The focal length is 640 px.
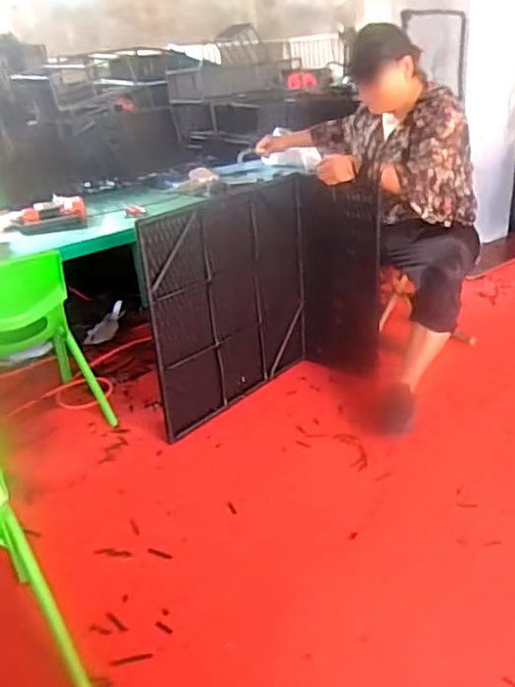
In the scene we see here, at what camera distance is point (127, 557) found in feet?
4.59

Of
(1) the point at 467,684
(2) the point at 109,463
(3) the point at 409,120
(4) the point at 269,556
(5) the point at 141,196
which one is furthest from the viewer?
(5) the point at 141,196

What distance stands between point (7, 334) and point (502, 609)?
130.3 centimetres

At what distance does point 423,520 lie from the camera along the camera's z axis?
143.0 cm

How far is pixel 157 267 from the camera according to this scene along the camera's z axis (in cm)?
159.8

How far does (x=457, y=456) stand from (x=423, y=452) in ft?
0.28

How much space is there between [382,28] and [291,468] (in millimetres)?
1239

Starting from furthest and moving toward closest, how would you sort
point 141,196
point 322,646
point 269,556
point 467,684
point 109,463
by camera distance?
1. point 141,196
2. point 109,463
3. point 269,556
4. point 322,646
5. point 467,684

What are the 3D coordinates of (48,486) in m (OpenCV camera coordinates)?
(-0.527, 0.359, 1.618)

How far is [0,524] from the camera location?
1.01m

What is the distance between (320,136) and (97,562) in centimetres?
165.2

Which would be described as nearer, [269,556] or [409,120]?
[269,556]

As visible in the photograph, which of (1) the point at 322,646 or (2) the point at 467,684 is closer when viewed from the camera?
(2) the point at 467,684

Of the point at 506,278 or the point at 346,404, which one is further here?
the point at 506,278

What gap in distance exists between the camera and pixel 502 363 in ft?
6.48

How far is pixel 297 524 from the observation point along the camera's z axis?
57.44 inches

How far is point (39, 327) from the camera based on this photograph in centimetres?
173.3

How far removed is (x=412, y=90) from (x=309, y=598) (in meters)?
1.47

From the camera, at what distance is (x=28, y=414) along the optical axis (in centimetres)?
195.3

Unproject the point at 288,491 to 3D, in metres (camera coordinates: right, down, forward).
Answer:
(0.077, 0.361, 1.557)

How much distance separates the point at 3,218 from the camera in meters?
2.01

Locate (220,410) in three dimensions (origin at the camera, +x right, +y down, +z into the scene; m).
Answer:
(-0.111, 0.201, 1.905)

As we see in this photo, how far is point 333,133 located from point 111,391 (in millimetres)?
1215
